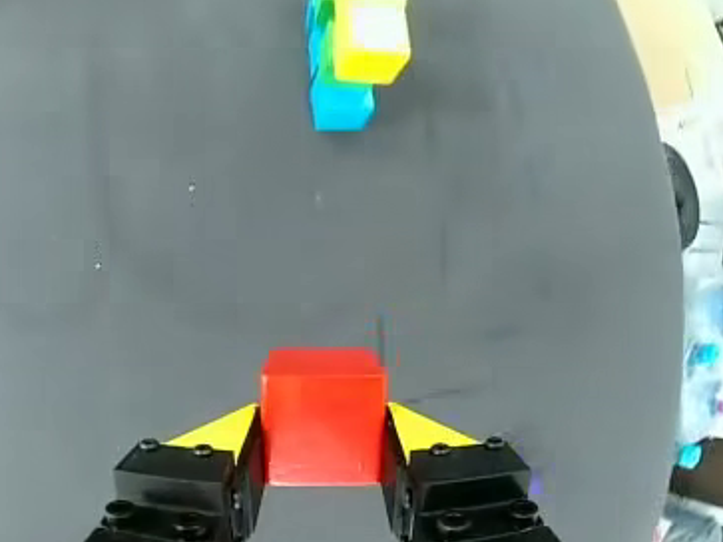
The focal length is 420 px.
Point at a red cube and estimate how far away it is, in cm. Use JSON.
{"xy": [323, 417], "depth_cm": 9.5}
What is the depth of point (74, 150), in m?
0.22
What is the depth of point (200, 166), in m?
0.24
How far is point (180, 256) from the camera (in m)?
0.23
